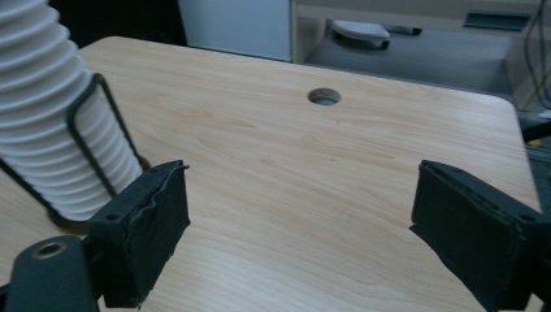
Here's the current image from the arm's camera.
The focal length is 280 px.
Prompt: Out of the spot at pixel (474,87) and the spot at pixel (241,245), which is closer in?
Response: spot at pixel (241,245)

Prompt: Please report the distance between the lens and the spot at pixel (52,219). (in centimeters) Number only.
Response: 27.6

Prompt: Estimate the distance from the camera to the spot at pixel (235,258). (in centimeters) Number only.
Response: 24.5

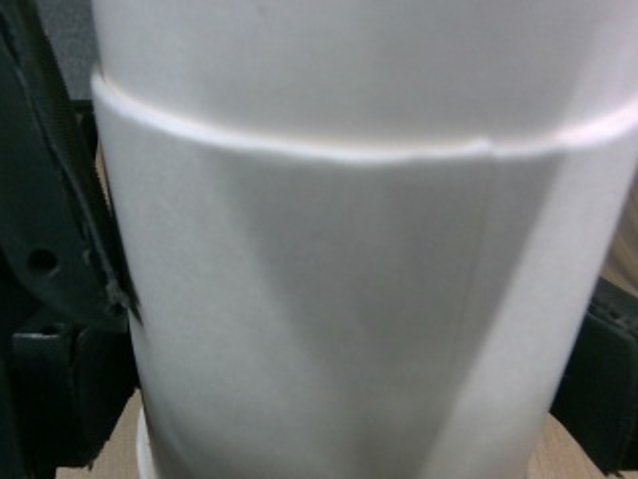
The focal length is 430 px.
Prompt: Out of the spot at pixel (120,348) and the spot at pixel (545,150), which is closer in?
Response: spot at pixel (545,150)

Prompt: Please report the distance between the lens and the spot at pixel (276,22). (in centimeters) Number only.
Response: 3.7

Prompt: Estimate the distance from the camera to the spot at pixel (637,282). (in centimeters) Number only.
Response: 14.6

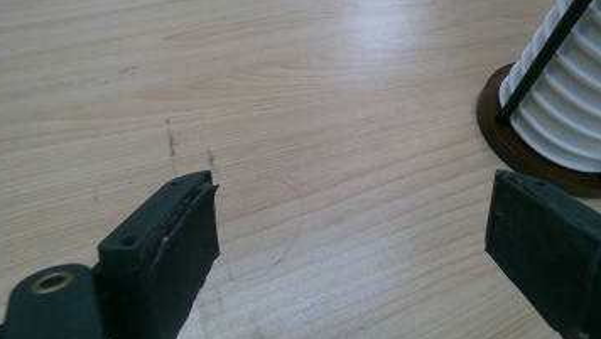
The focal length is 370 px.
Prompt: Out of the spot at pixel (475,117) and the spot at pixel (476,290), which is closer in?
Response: spot at pixel (476,290)

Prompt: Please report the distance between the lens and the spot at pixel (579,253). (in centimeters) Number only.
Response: 6.7

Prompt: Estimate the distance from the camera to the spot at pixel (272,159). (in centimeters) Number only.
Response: 21.6

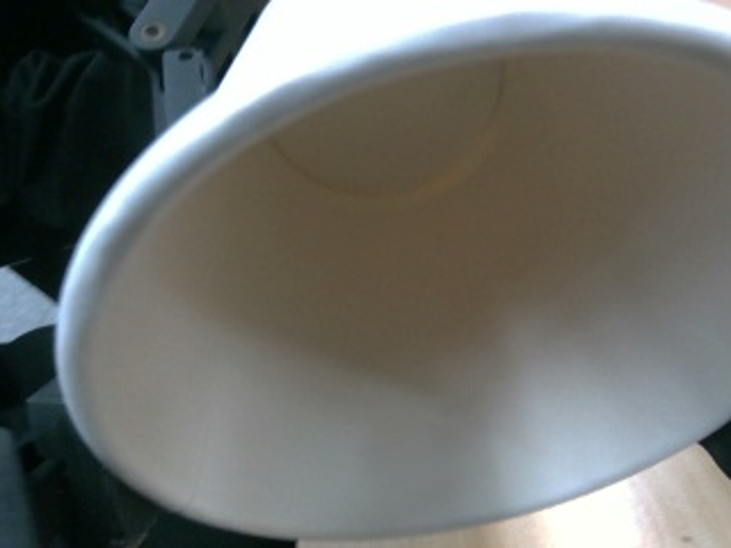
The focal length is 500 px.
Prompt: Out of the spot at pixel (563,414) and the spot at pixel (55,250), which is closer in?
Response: spot at pixel (563,414)

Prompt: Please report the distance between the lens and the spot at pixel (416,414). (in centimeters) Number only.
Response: 9.0

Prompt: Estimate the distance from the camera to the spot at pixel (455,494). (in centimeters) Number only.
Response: 8.4

